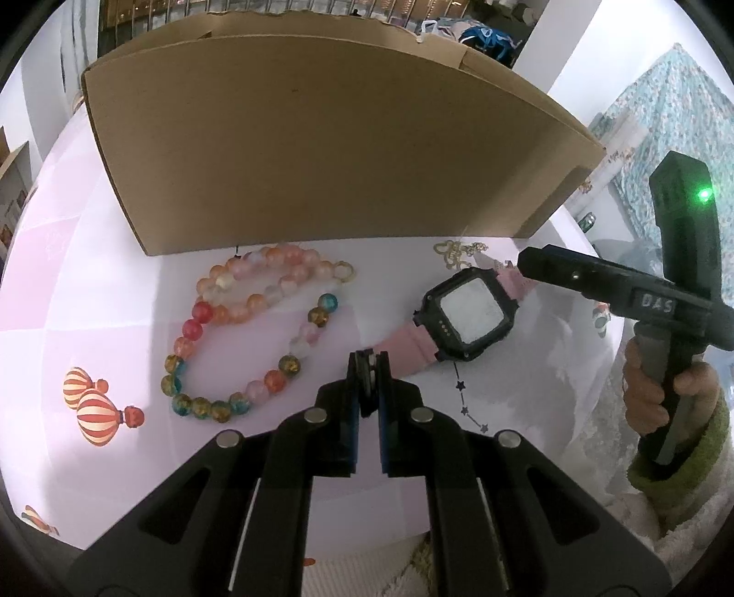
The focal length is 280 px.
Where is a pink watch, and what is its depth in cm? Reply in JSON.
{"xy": [466, 314], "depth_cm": 13.3}
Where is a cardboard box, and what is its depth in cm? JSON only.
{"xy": [321, 151], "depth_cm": 10.8}
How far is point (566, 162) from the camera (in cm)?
13.8
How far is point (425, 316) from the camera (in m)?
0.136
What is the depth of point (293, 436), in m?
0.068
